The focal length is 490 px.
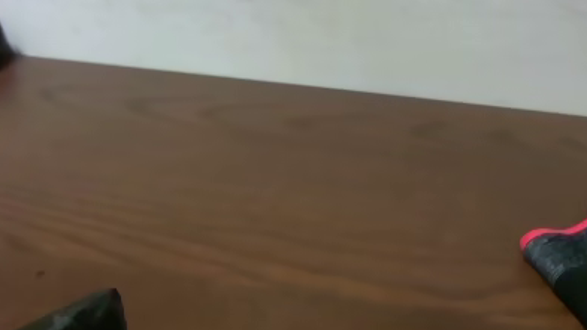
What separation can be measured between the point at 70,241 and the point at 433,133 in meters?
0.35

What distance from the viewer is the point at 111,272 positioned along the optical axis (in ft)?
1.16

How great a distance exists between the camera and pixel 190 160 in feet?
1.56

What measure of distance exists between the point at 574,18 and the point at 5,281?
0.57 metres

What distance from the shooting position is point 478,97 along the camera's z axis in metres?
0.57

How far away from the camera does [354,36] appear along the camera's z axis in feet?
1.89

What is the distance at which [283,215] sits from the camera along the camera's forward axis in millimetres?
400

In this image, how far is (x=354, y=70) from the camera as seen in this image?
596mm

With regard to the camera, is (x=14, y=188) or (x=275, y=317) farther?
(x=14, y=188)

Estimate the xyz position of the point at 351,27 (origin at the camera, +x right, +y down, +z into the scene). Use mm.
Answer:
(70, -164, 571)

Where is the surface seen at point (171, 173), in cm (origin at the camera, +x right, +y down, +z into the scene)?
(-10.8, 0.8, 45.6)

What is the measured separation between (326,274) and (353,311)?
0.04 m

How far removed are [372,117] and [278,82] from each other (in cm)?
14.8

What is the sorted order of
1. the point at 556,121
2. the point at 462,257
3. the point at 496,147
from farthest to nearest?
1. the point at 556,121
2. the point at 496,147
3. the point at 462,257

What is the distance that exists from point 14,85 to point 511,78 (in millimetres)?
597

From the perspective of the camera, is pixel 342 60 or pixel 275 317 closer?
pixel 275 317

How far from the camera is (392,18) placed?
552 millimetres

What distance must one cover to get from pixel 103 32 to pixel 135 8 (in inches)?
2.40

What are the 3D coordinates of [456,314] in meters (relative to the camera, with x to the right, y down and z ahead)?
(0.106, 0.098, 0.307)

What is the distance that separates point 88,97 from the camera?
1.968 feet

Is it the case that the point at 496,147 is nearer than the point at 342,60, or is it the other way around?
the point at 496,147

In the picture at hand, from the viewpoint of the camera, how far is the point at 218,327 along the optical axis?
30.8cm

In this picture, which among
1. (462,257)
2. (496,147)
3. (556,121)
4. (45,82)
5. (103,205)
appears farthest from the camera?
(45,82)
